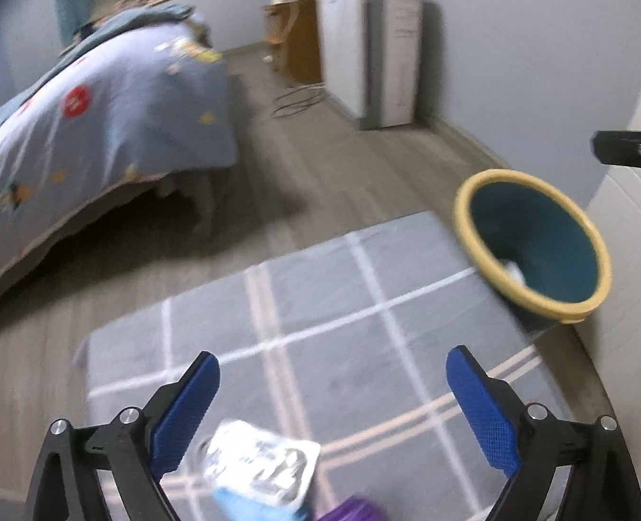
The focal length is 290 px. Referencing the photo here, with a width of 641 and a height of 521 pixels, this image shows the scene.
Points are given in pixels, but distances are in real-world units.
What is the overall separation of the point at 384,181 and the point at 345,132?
1.051 feet

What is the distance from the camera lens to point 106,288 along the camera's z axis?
2.119 ft

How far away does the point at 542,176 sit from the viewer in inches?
23.25

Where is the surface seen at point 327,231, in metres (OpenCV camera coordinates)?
(0.017, -0.069, 0.694)

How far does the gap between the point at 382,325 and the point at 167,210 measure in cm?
77.9

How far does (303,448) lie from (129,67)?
2.379 feet

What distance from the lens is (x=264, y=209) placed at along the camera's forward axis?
75.9 cm

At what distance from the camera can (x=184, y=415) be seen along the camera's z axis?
0.075 m

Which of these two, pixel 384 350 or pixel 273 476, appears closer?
pixel 273 476

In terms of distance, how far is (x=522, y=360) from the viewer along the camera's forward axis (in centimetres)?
24.2

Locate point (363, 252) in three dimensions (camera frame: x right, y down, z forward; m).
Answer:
(0.051, -0.010, 0.348)

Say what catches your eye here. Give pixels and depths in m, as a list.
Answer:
- rug (334,301): 0.314 m

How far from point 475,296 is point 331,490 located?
0.251m

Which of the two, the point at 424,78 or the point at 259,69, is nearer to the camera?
the point at 424,78

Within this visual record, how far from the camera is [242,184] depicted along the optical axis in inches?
33.15

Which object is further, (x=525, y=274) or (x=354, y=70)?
(x=354, y=70)

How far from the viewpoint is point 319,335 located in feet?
0.958

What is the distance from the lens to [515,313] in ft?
0.912
